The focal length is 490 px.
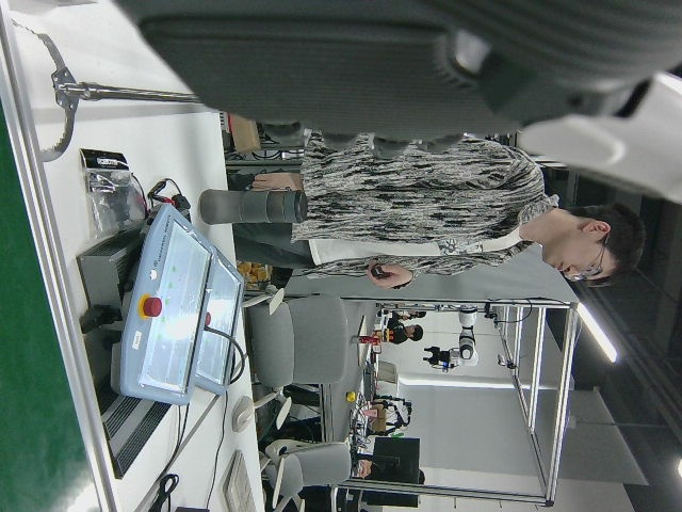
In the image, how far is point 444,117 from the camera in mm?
95

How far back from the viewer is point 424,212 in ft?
4.148

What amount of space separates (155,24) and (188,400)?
33.08 inches

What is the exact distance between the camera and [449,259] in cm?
136.8

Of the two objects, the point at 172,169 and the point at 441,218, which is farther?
the point at 441,218

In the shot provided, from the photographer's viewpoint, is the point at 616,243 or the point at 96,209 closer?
the point at 96,209

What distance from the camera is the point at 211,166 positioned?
3.578ft

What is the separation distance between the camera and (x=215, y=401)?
3.813ft

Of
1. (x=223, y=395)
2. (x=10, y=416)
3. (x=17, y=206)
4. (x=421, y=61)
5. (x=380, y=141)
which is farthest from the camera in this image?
(x=223, y=395)

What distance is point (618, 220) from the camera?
1.223m

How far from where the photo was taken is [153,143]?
2.914 feet

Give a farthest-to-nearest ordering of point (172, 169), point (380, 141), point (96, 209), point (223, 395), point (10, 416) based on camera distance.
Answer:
point (223, 395) > point (172, 169) > point (96, 209) > point (10, 416) > point (380, 141)

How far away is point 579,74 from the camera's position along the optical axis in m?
0.073

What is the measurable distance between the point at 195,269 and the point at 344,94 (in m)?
0.827

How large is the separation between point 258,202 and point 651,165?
39.45 inches

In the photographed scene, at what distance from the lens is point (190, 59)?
0.086 metres

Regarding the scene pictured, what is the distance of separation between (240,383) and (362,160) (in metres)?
0.671

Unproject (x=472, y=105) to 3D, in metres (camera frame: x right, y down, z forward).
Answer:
(0.024, -0.027, 0.090)

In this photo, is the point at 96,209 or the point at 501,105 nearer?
the point at 501,105

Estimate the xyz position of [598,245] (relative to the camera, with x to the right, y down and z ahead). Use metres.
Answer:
(0.637, -0.020, 1.226)

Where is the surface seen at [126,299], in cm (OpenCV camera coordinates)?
(-31.5, 6.6, 71.8)

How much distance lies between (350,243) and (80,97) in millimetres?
848

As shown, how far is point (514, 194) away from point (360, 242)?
1.387 ft
